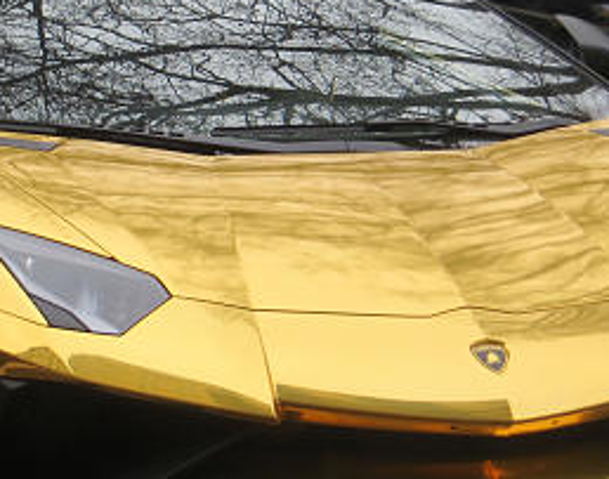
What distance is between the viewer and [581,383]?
5.21m

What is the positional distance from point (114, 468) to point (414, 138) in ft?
4.15

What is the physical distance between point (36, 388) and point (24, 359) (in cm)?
6

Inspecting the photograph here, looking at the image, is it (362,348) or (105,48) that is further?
(105,48)

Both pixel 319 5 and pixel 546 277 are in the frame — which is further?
pixel 319 5

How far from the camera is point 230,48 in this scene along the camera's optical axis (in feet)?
20.7

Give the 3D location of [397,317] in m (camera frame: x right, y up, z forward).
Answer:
(0.17, -0.14, 5.28)

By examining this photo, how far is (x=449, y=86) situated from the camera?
637cm

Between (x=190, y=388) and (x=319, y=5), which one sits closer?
(x=190, y=388)

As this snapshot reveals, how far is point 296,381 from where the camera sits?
5105 mm

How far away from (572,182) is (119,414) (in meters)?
1.26

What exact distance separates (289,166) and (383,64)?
2.10 ft

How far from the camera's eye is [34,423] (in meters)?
5.15

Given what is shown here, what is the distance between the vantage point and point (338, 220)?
18.2 feet

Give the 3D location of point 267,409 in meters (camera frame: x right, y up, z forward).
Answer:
(-0.07, -0.30, 5.07)

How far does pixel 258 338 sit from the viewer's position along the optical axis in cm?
519

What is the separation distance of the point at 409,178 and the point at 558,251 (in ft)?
1.30

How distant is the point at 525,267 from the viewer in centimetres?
550

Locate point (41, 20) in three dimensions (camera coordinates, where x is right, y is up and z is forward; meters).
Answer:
(-0.59, 0.49, 6.33)

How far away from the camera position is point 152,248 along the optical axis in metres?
5.37

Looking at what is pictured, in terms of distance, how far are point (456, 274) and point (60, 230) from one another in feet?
2.50
